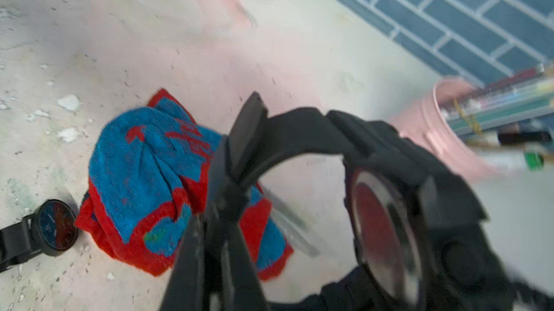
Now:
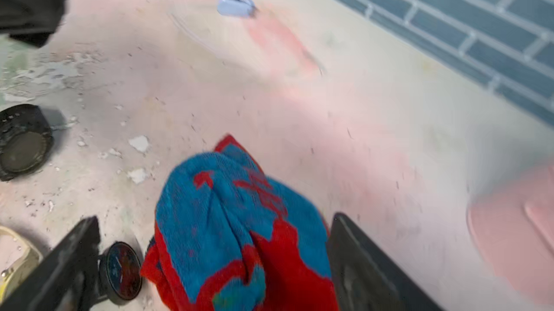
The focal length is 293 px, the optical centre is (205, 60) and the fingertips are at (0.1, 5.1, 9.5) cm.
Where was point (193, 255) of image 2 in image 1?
[127, 203]
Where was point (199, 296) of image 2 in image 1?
[131, 237]
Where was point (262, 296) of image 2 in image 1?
[187, 228]
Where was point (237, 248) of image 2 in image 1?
[168, 191]
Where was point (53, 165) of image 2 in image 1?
out of view
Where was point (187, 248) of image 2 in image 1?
[120, 197]
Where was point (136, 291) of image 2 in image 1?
[72, 241]
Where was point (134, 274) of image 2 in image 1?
[68, 226]
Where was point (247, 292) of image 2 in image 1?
[174, 227]
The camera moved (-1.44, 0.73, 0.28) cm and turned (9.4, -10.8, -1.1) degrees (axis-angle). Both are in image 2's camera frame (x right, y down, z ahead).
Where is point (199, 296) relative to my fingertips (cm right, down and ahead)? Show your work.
Same point in image 1: (131, 237)
Lens distortion: small, but non-square pixels can throw off triangulation
Estimated depth ~ 20.8 cm
Right of the camera ~ -0.5 cm
Down from the camera ~ 15.7 cm
From the fingertips = (right, down, depth) - fingertips = (-0.5, 15.7, 20.8) - (0.1, 5.1, 9.5) = (-0.6, 10.6, 11.3) cm
Would closing now pinch that exact spot? no
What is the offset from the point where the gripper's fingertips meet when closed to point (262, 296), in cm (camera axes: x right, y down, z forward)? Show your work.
Same point in image 1: (187, 228)
Lens distortion: small
With the camera's turn undone = (187, 228) rotated by (-9.4, 10.8, 1.1) degrees = (240, 301)
Shift in x = 240 - 262 = -22 px
Pixels from centre = 240 - 205 = 35 px
Depth = (focal length * move right - pixels from centre * move ahead) / shift = (293 * (-1.44) - 35 * 0.28) / (-22) = (-421.92 - 9.8) / (-22) = -431.72 / (-22) = 19.6 cm
Right of the camera ~ 3.8 cm
Down from the camera ~ 14.7 cm
From the fingertips = (right, down, depth) - fingertips = (3.8, 14.7, 19.6) - (0.1, 5.1, 9.5) = (3.7, 9.6, 10.1) cm
Would closing now pinch that exact spot? no
